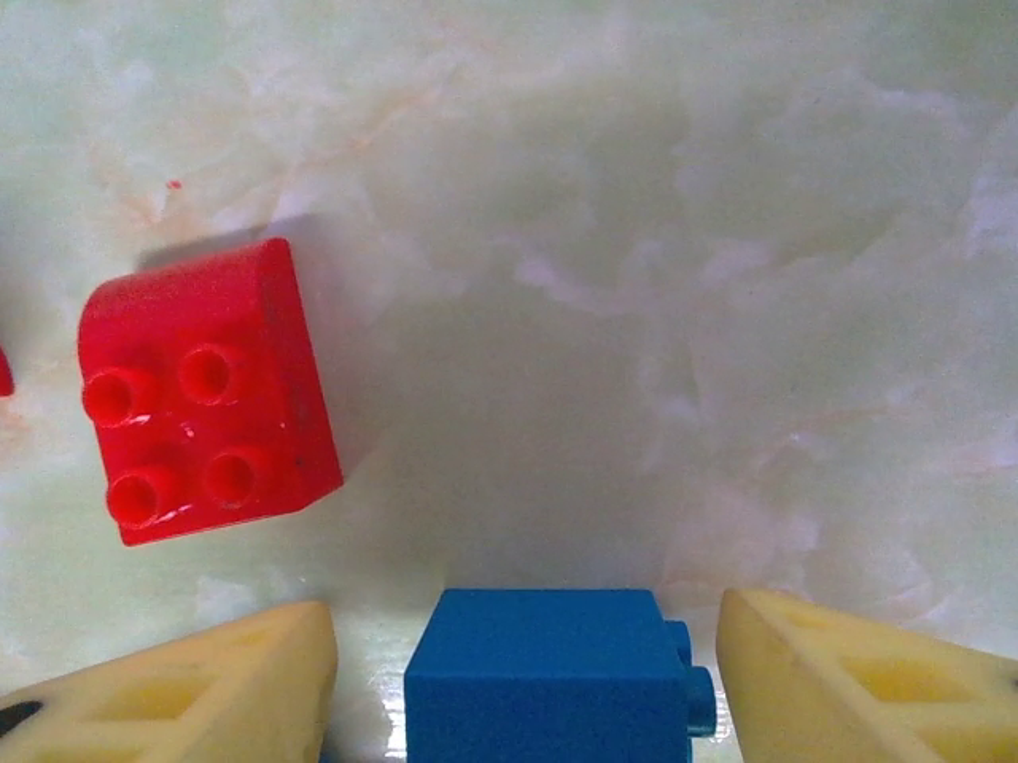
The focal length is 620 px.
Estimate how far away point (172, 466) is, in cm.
9.7
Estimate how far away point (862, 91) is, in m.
0.107
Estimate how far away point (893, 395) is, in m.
0.109
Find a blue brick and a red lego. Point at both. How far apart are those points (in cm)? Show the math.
Blue brick: pixel (535, 676), depth ≈ 8.1 cm
Red lego: pixel (202, 398), depth ≈ 9.4 cm
Offset across the image ≈ 6.2 cm
Depth offset = 9.4 − 8.1 = 1.3 cm
Straight-line distance = √(offset across the image² + depth offset²) = √(6.2² + 1.3²) = 6.3 cm
